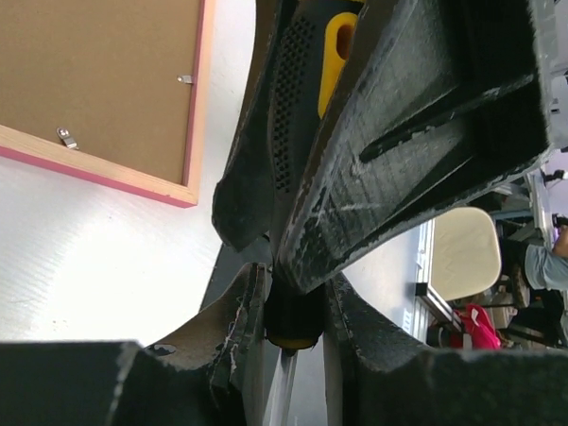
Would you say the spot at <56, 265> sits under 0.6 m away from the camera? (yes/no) Yes
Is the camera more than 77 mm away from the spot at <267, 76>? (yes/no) Yes
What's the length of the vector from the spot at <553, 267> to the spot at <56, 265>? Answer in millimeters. 3922 mm
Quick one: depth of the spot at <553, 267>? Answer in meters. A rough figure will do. 3.31 m
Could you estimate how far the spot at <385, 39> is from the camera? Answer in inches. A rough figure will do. 3 in
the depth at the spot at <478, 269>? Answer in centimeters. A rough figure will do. 183 cm
